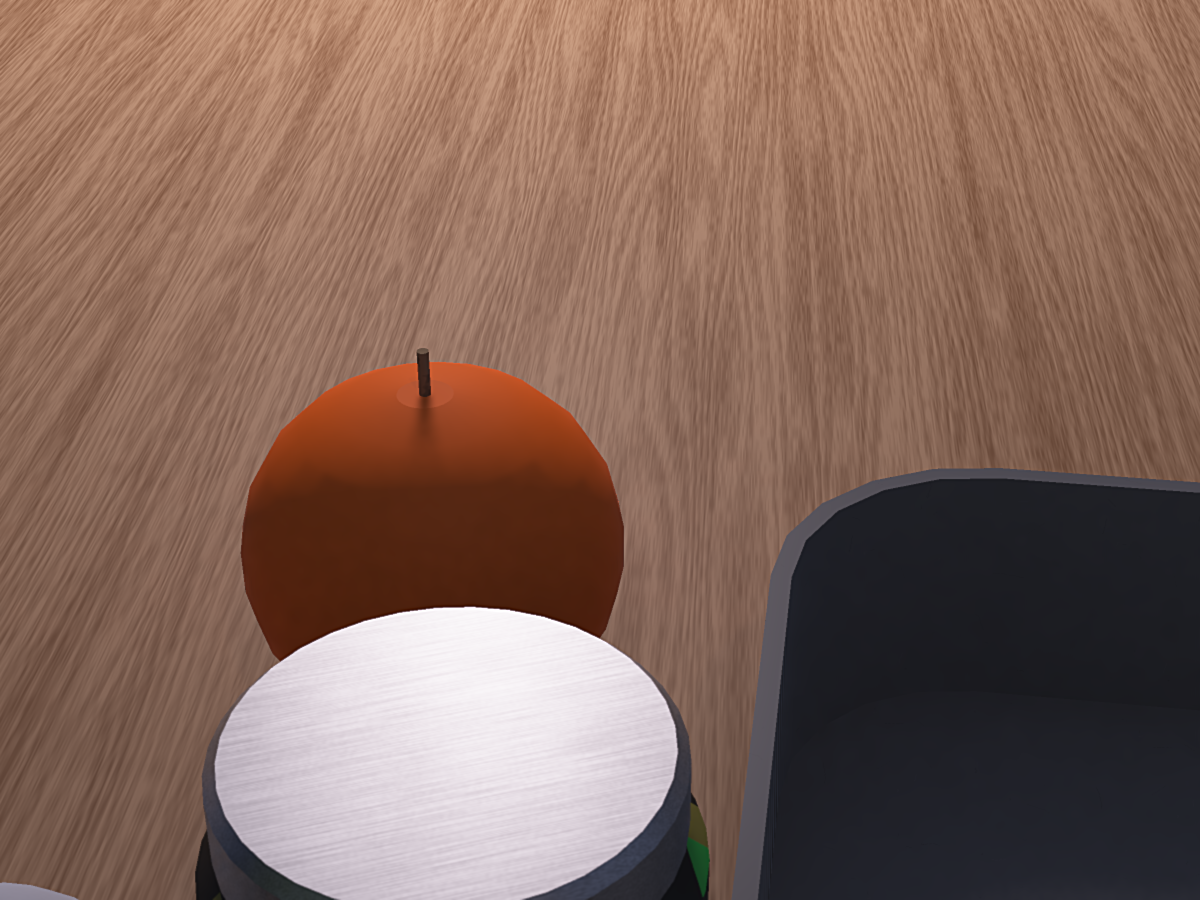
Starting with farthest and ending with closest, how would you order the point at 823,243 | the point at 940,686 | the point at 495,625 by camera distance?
the point at 823,243 > the point at 940,686 > the point at 495,625

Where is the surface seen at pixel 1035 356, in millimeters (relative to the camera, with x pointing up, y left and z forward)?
(28, -129, 572)

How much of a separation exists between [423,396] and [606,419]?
0.479ft

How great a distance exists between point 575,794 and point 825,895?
0.13 meters

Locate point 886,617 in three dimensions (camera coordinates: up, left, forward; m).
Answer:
(-0.036, -0.062, 0.420)

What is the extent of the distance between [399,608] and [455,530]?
0.02 meters

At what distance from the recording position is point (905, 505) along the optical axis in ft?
1.33

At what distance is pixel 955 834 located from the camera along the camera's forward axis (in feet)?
1.30

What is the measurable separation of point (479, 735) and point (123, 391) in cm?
31.4

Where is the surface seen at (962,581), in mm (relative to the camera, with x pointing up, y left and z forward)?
(-28, -78, 419)

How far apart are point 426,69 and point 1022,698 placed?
433 mm

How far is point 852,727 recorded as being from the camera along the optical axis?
0.42 meters

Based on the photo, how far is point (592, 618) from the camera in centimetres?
40.5

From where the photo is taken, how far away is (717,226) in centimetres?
64.9

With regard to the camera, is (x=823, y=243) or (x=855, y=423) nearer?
(x=855, y=423)

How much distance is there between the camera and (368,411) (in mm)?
399

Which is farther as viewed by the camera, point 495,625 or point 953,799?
point 953,799

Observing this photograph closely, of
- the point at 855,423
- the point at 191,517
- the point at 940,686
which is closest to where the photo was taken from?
the point at 940,686

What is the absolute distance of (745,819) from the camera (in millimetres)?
317

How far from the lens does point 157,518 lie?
501mm

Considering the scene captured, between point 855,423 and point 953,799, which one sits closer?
point 953,799

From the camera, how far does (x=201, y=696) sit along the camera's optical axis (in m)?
0.44
